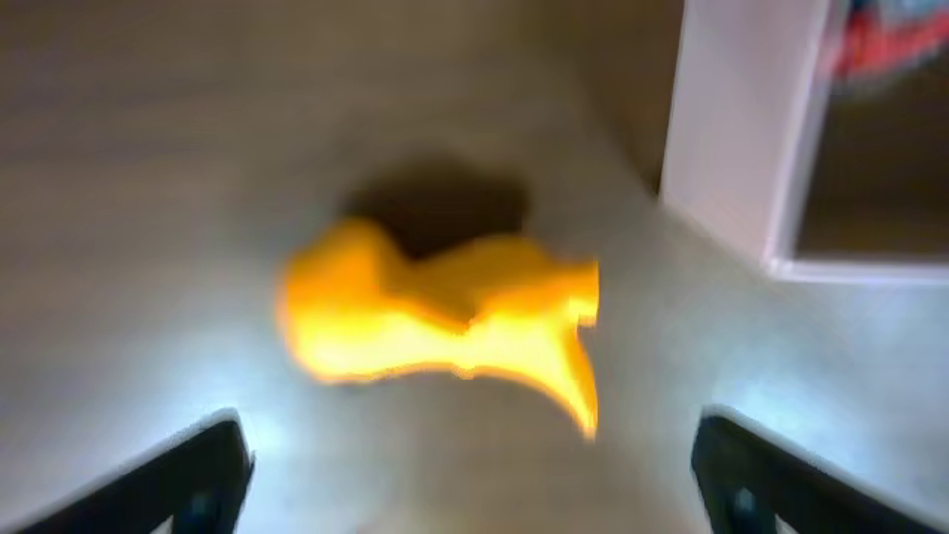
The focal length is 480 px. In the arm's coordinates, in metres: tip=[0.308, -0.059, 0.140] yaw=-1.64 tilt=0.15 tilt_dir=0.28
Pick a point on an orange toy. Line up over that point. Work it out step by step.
Orange toy: pixel (472, 312)
Where the gripper would land: (488, 272)
Error right in the image: about -0.006 m
Error up in the image: about -0.012 m
Image right, in the arm's axes = (cos(yaw), sin(yaw)) = (cos(-1.64), sin(-1.64)) = (-0.069, -0.998)
Image up, in the arm's axes = (-sin(yaw), cos(yaw)) = (0.998, -0.069)
Move = error right * image right + error up * image up = -0.006 * (-0.069, -0.998) + (-0.012) * (0.998, -0.069) = (-0.012, 0.007) m
Goal = tip + move = (0.308, -0.059) + (-0.012, 0.007) = (0.296, -0.052) m
Length of the move = sqrt((-0.012)^2 + 0.007^2) = 0.014 m
Lined up before moving (within 0.02 m)? 0.014 < 0.02, so yes
